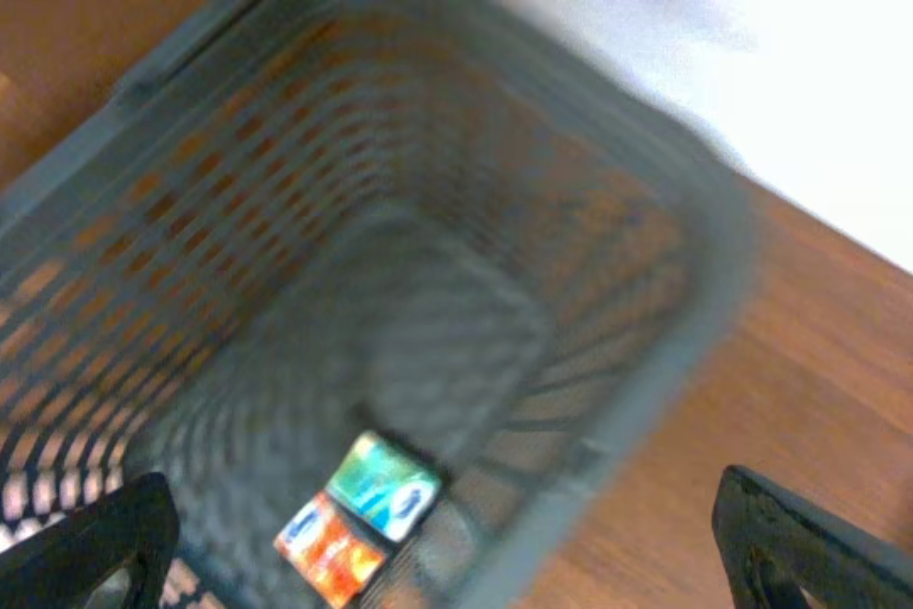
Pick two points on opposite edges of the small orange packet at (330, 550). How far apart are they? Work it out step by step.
Actual span ≈ 5.1 cm
Edge pixels: (304, 576), (351, 531)
Span in the image = √((351 - 304)² + (576 - 531)²) = 65 px
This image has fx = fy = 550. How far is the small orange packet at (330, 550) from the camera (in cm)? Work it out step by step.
Distance from the camera = focal length · actual span / span in the image = 550 · 5.1 / 65 = 43.2 cm
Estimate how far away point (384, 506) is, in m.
0.44
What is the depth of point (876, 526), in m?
0.48
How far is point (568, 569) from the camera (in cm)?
47.2
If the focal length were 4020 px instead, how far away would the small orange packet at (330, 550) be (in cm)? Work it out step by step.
Distance from the camera = focal length · actual span / span in the image = 4020 · 5.1 / 65 = 315.4 cm
